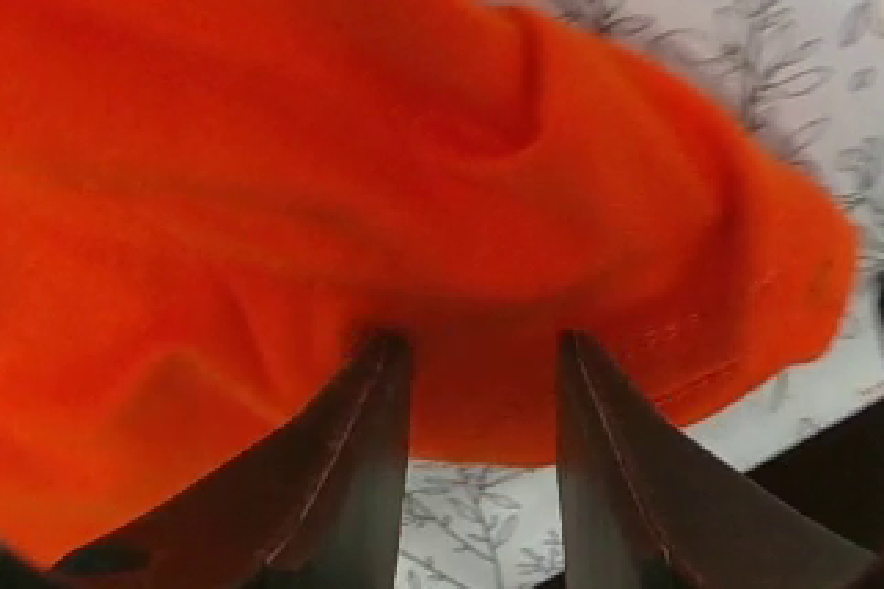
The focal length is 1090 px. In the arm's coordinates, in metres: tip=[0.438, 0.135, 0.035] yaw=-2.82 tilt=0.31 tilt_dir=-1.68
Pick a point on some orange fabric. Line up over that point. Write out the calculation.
Orange fabric: pixel (53, 92)
Spot straight below the gripper: (475, 324)
Gap right in the image ≈ -0.051 m
Gap up in the image ≈ 0.038 m
Image right, in the arm's axes = (cos(yaw), sin(yaw)) = (cos(-2.82), sin(-2.82)) = (-0.949, -0.316)
Image up, in the arm's axes = (-sin(yaw), cos(yaw)) = (0.316, -0.949)
Move = gap right × image right + gap up × image up = -0.051 × (-0.949, -0.316) + 0.038 × (0.316, -0.949) = (0.060, -0.020) m
Target = tip + move = (0.438, 0.135) + (0.060, -0.020) = (0.498, 0.115) m
Length of the move = √(0.060² + (-0.020)²) = 0.063 m
Already lined up (within 0.02 m)? 0.063 ≥ 0.02, so no
